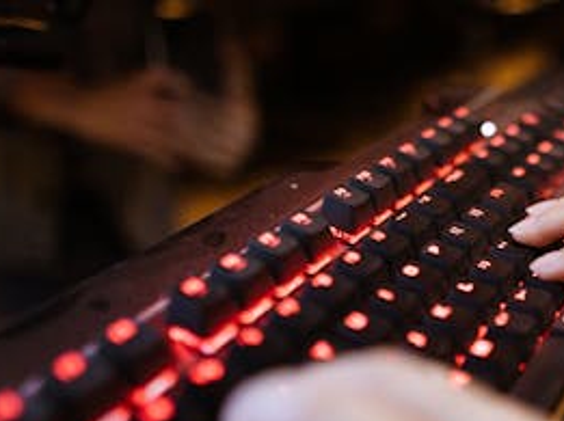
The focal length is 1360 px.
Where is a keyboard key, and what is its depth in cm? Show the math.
Pixel: (199, 307)
Edge pixels: (167, 305), (236, 309)
Apparent size = √((236 − 167)² + (309 − 305)²) = 69 px
Actual size ≈ 1.9 cm
Depth = focal length × actual size / apparent size = 1360 × 1.9 / 69 = 37.4 cm
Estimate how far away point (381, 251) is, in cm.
41.2
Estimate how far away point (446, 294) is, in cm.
41.3
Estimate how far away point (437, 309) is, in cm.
40.3
